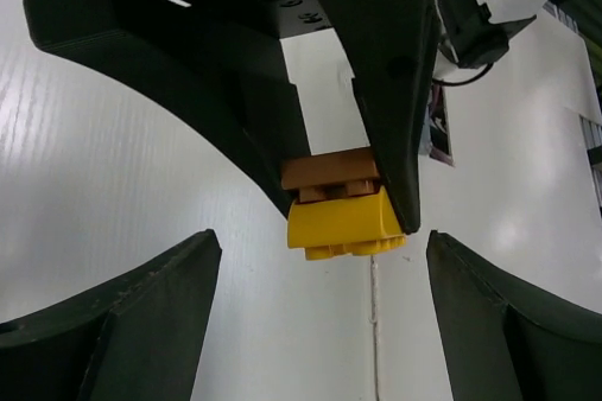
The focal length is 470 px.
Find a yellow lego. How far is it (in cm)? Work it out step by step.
Location: (354, 226)
Edge pixels: (288, 237), (395, 217)
Span in the image = √((395 − 288)² + (237 − 217)²) = 109 px
Physical span ≈ 3.7 cm
Depth = focal length × physical span / span in the image = 470 × 3.7 / 109 = 16.0 cm
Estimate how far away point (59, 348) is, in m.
0.068
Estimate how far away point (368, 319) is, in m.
0.419
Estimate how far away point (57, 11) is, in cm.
9.3
